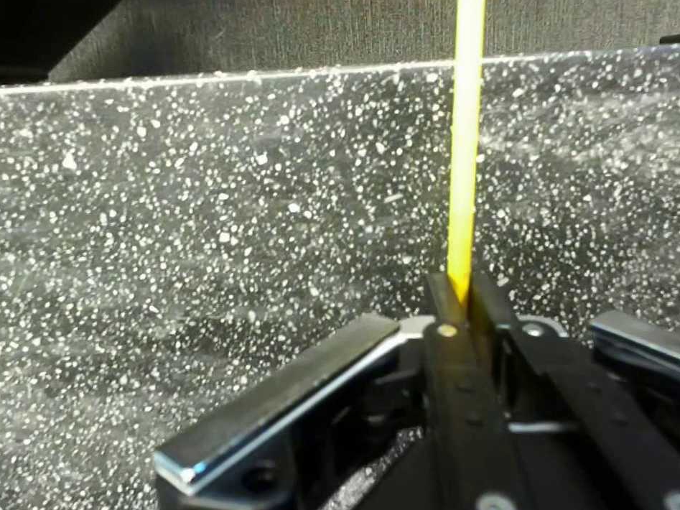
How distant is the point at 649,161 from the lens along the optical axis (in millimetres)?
209

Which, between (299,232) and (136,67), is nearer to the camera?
(299,232)

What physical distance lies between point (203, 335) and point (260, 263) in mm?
43

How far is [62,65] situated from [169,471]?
1.184m

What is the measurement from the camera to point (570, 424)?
3.27 inches

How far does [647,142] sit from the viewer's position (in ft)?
0.678

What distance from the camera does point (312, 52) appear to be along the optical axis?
1047 millimetres

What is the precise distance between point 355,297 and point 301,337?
0.102 feet

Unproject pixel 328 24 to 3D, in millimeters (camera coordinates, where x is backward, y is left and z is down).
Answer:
(-1031, 21, -449)

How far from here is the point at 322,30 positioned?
1035mm

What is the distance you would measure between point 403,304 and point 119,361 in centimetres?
13.1

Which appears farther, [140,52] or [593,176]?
[140,52]

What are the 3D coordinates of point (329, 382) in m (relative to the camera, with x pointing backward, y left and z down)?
(-0.106, 0.002, 0.026)

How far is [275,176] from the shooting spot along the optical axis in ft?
0.712

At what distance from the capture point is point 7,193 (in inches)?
8.73

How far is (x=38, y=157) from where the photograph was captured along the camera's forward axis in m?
0.217

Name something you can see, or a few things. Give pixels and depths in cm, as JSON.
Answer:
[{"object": "yellow pencil", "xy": [465, 140], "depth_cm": 14.7}]

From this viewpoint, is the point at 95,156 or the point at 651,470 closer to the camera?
the point at 651,470
